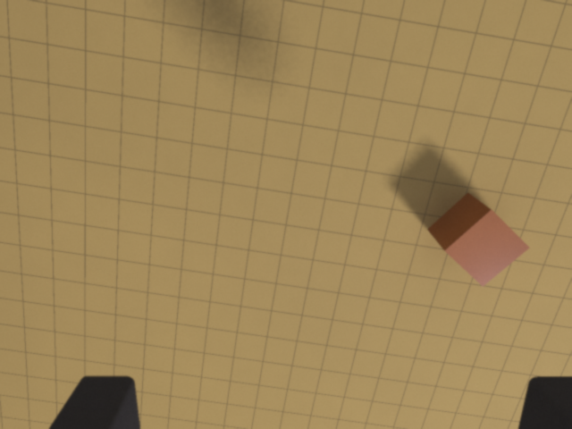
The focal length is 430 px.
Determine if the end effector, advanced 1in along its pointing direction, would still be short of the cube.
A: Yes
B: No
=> A
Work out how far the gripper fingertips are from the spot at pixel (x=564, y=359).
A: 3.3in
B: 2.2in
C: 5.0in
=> C
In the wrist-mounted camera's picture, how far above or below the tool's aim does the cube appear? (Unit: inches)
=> up 0.5in
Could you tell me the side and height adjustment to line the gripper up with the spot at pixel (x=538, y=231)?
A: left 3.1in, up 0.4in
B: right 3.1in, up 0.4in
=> B
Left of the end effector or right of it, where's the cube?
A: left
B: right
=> B
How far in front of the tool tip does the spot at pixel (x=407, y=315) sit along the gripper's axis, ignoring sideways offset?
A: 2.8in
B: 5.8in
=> A
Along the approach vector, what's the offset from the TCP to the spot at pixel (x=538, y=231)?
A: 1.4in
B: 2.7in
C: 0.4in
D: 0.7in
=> B
